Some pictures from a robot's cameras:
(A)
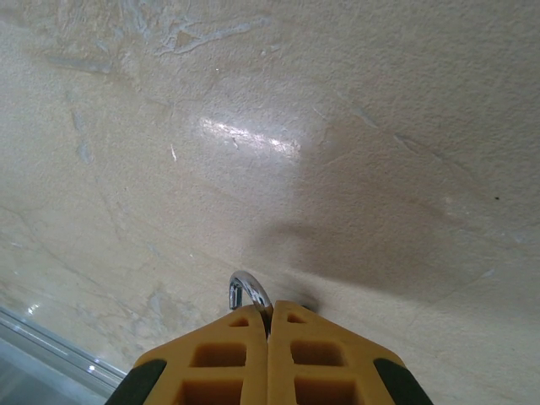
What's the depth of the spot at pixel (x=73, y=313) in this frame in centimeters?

Approximately 20.8 centimeters

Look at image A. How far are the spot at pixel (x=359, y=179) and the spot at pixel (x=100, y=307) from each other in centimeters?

Approximately 17.0 centimeters

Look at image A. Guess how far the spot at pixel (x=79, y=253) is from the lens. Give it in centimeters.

Approximately 15.9 centimeters

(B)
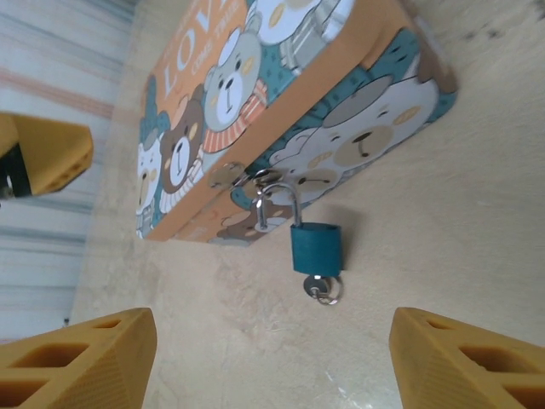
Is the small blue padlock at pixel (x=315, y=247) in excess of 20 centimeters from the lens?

No

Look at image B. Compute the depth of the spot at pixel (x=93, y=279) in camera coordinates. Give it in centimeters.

Approximately 58.6 centimeters

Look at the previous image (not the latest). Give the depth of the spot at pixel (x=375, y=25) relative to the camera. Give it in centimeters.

Approximately 6.2 centimeters

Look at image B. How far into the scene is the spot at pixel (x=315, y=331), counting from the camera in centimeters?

Approximately 17.5 centimeters

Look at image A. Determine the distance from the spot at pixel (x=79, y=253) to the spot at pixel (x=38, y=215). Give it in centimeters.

Approximately 2.6 centimeters

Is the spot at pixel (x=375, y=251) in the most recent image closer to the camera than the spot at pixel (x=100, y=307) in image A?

Yes

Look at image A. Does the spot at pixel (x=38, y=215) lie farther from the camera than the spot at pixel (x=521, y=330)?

Yes

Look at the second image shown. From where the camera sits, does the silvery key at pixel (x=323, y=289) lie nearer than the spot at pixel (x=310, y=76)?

No

